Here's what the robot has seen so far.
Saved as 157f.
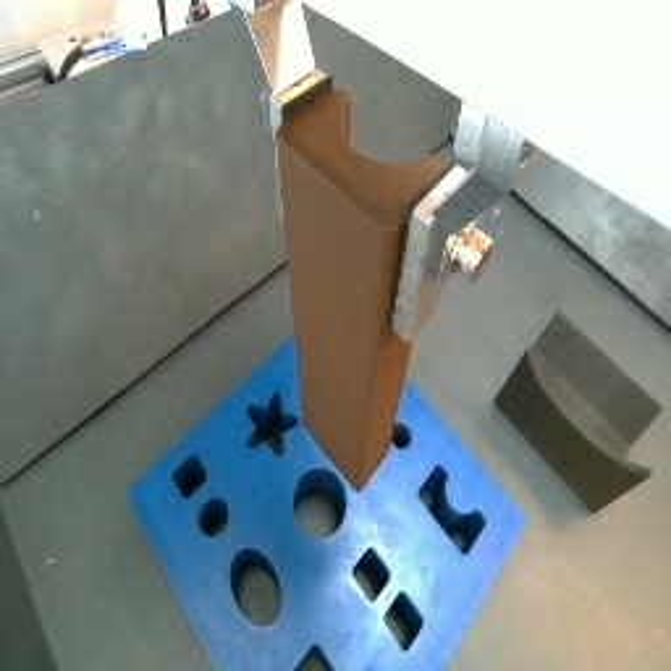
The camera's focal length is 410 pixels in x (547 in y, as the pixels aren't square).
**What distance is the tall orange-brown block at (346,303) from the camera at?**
The depth is 0.14 m.

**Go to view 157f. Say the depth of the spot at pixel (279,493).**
I'd estimate 0.32 m.

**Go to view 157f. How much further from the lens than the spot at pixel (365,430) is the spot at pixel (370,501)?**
By about 0.14 m.

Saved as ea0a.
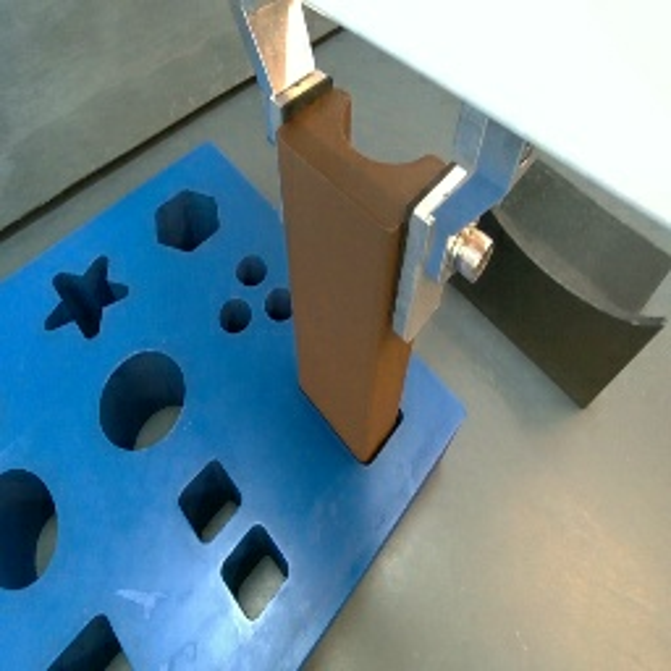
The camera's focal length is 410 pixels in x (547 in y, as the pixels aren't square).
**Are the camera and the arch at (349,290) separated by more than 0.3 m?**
No.

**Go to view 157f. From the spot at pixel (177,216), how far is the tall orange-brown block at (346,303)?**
roughly 0.32 m

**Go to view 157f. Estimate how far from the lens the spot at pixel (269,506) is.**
Depth: 0.31 m.

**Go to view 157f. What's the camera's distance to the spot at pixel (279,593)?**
That's 0.33 m.

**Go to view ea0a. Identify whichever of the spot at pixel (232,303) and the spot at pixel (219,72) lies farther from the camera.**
The spot at pixel (219,72).

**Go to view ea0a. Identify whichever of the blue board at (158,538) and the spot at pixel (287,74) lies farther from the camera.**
Farther: the blue board at (158,538)

